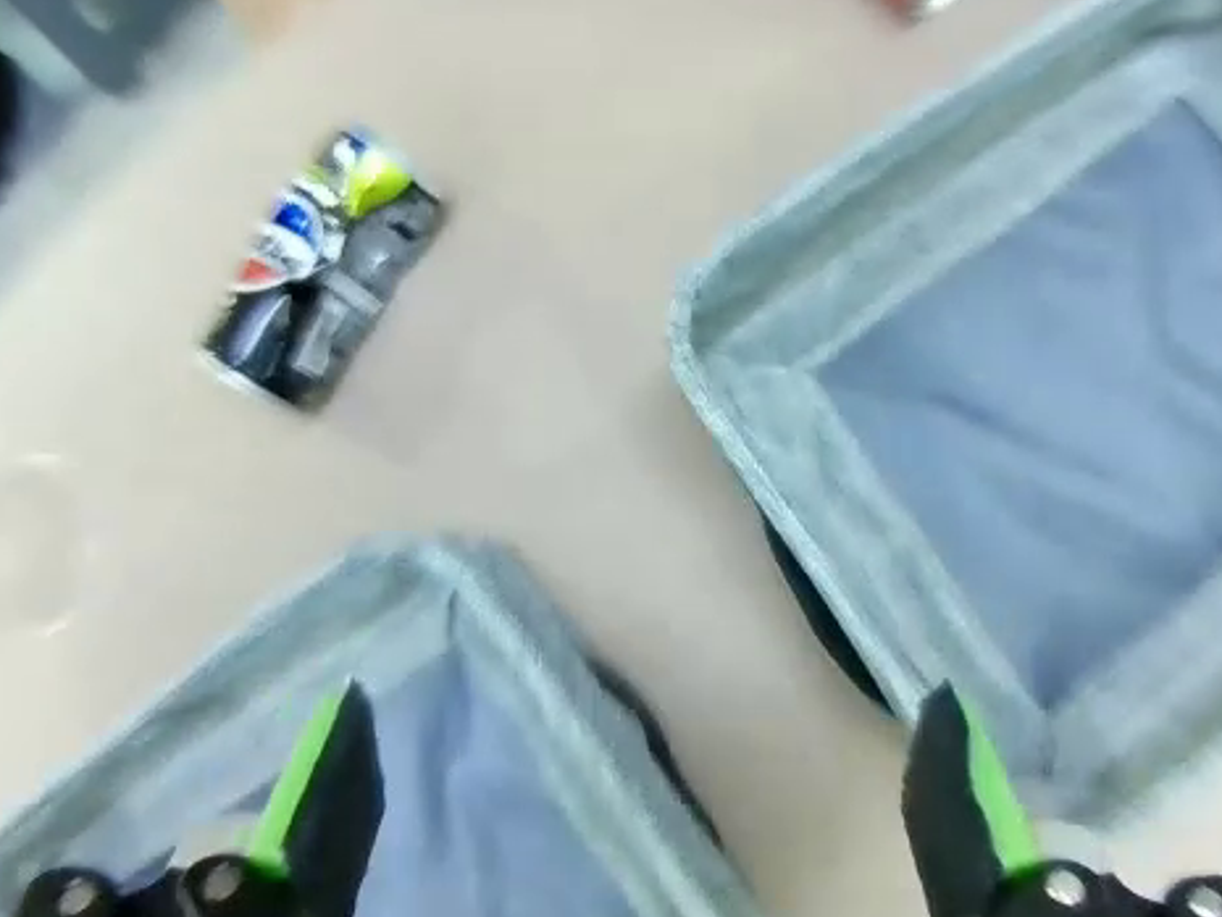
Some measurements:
the crushed black printed can estimated length (cm) ... 10.2
the crushed black printed can distance from lens (cm) ... 34.9
